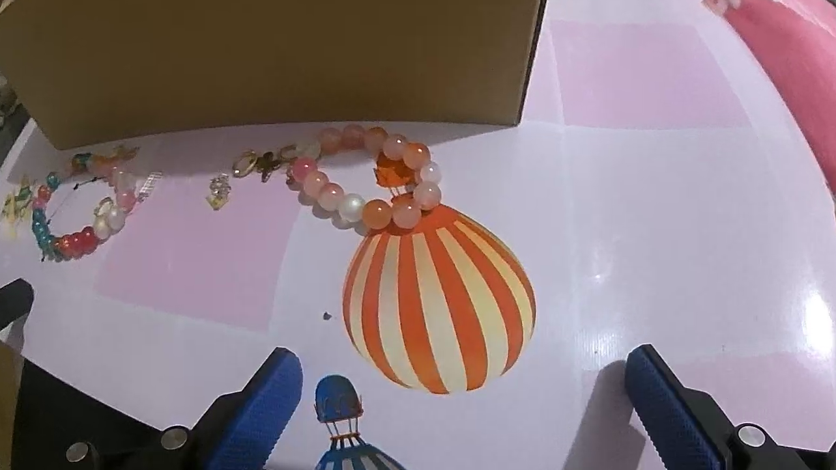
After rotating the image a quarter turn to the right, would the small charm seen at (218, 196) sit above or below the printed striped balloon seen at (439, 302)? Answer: above
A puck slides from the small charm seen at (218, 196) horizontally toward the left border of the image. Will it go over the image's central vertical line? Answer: no
